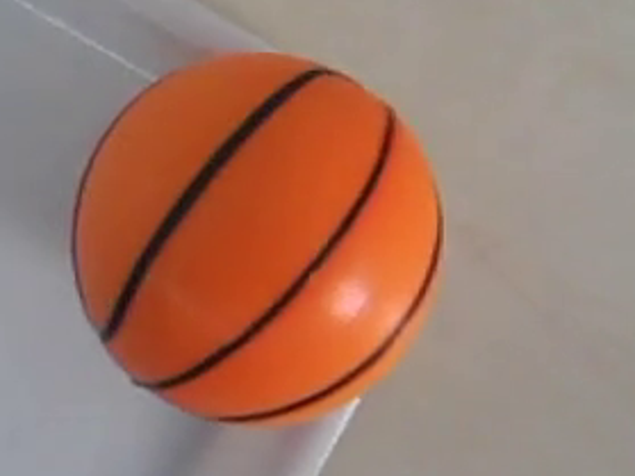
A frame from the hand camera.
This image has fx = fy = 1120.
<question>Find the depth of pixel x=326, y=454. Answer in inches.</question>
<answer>About 8.0 in</answer>
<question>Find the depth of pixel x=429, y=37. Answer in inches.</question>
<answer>About 8.0 in</answer>
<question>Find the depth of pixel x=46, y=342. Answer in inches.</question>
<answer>About 8.0 in</answer>
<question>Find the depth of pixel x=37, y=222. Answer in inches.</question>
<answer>About 8.0 in</answer>
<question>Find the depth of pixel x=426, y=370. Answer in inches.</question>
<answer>About 8.1 in</answer>
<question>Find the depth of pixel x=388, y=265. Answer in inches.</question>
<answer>About 6.1 in</answer>
